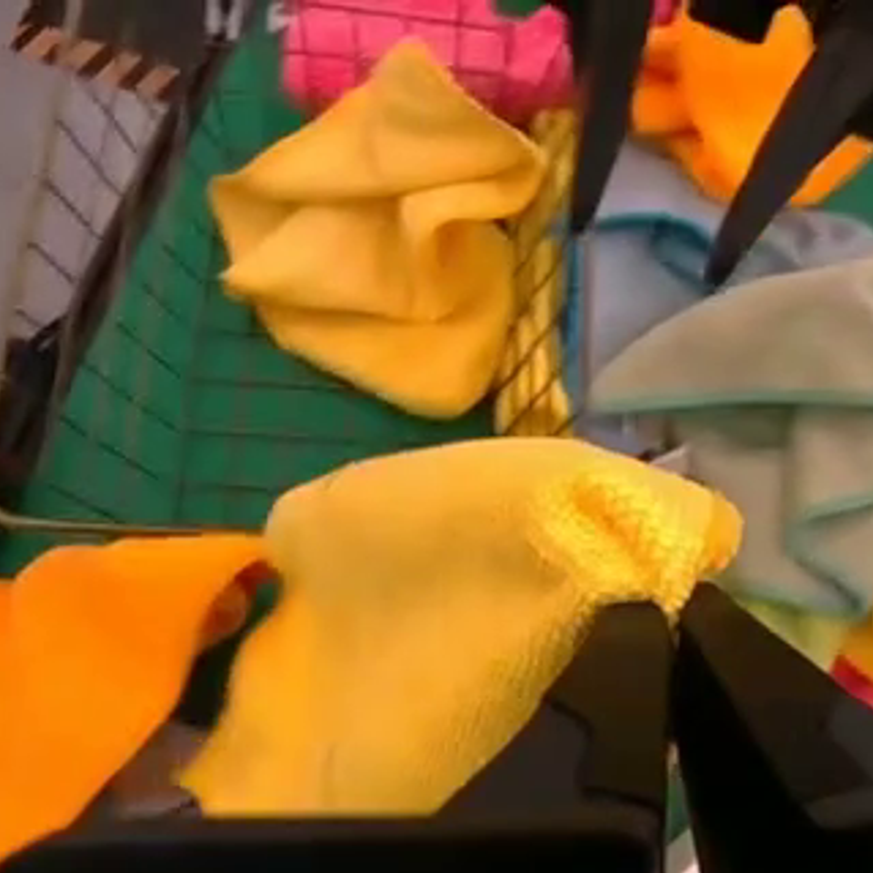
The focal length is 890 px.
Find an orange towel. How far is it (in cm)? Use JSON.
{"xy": [66, 645], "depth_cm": 31.7}
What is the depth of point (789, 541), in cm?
41.3
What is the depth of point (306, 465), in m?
0.461
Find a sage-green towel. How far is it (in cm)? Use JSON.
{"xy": [825, 380], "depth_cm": 40.8}
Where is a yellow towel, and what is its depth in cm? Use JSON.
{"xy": [369, 249], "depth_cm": 46.5}
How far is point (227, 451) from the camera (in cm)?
45.6
